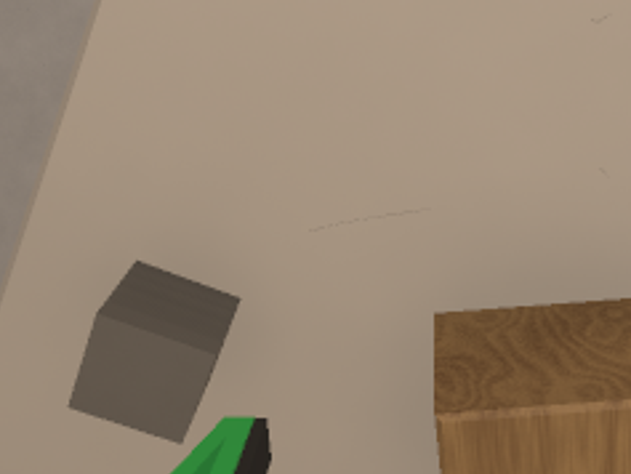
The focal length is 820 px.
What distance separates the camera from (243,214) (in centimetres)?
20.7

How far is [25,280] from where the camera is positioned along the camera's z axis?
22.2cm

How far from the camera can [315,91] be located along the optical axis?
19.2cm

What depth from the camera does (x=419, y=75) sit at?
0.19 metres

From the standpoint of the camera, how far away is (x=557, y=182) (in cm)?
19.3

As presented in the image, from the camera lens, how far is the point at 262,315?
0.715ft

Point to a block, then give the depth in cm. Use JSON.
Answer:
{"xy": [568, 459], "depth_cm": 17.0}

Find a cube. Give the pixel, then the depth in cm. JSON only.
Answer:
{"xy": [153, 352], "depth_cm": 19.4}
